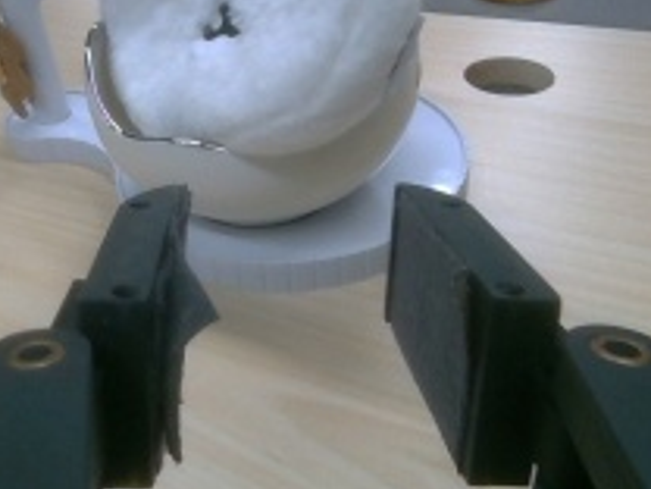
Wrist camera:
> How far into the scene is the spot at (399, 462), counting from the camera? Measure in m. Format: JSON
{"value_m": 0.220}
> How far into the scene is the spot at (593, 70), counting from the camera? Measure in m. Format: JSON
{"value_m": 0.410}
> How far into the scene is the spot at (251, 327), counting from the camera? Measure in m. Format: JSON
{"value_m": 0.261}
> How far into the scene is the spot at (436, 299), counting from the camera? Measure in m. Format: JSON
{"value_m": 0.089}
